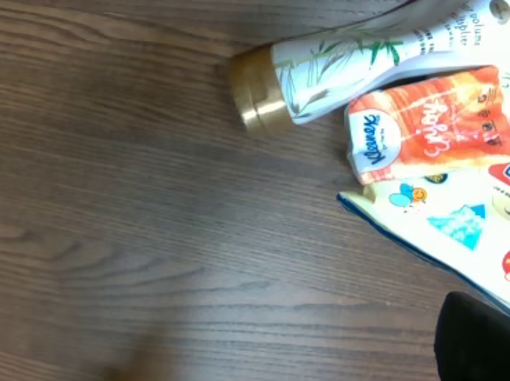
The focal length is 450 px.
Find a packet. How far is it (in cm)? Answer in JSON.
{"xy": [430, 127], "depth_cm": 23.3}
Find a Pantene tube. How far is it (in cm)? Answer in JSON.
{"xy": [498, 18], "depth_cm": 20.1}
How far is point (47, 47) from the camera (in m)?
0.29
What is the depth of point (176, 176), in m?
0.31
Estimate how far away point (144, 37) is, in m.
0.28
